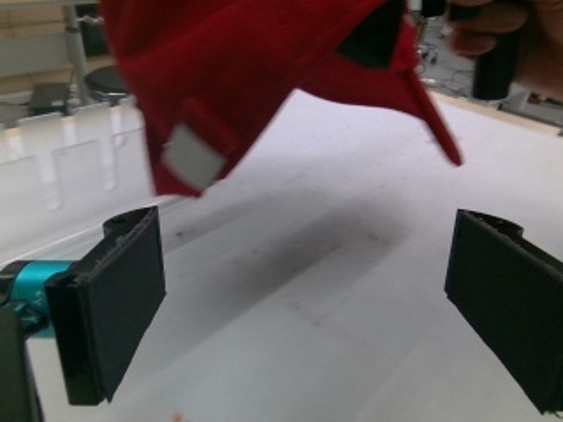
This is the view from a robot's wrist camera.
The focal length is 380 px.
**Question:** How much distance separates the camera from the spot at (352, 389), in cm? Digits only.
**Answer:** 19.5

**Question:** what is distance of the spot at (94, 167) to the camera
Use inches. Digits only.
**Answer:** 9.9

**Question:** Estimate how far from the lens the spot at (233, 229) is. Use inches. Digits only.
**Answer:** 11.5

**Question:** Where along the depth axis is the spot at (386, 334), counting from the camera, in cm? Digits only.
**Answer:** 22.5

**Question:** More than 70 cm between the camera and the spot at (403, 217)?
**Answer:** no

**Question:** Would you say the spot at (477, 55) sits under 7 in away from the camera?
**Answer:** no

